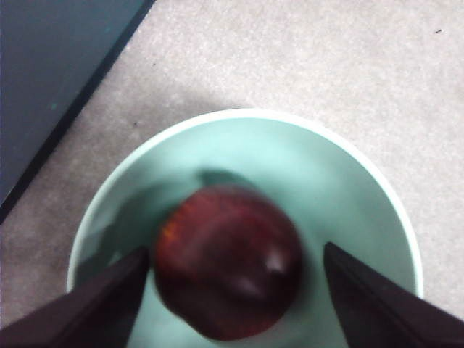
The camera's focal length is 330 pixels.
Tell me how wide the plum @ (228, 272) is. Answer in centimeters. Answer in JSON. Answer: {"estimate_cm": 5.4}
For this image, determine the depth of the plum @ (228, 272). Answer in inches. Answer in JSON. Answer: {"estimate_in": 4.2}
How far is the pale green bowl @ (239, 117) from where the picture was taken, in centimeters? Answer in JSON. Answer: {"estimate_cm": 12.2}
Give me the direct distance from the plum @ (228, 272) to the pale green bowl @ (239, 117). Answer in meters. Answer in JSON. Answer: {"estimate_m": 0.056}
